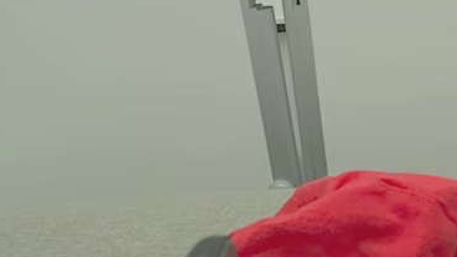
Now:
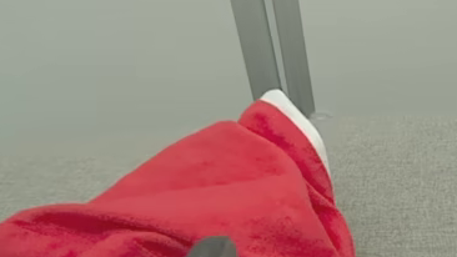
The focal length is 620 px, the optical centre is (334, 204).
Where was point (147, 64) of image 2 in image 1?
[173, 128]
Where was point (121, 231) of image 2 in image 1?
out of view
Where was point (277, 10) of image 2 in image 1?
[296, 83]
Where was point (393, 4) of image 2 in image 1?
[403, 80]
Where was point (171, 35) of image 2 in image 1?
[197, 103]
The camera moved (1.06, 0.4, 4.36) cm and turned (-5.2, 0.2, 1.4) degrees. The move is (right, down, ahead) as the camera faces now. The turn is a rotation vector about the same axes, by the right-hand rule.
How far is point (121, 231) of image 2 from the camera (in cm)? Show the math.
Same point in image 1: out of view, so can't triangulate
Estimated depth ≈ 21.2 cm
